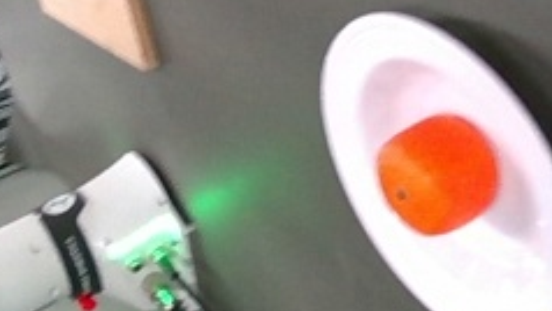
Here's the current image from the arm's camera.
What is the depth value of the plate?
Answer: Around 21.2 inches
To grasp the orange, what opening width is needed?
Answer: Around 2.7 inches
